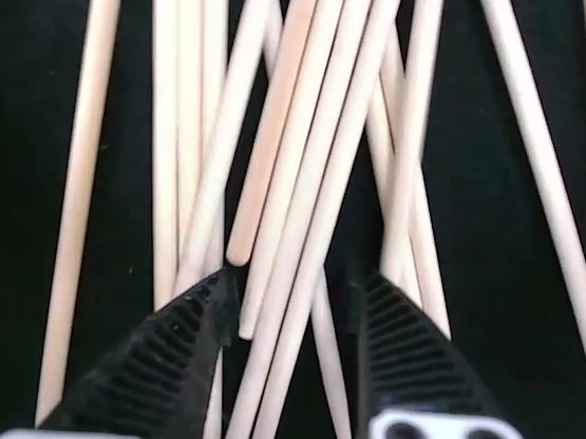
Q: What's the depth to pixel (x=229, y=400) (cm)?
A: approximately 13 cm
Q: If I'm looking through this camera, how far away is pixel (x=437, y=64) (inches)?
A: approximately 5 in
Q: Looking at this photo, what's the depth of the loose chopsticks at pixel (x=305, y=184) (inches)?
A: approximately 5 in
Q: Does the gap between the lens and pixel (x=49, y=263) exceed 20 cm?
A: no
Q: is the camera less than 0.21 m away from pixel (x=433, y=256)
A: yes
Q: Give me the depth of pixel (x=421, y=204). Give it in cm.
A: approximately 12 cm
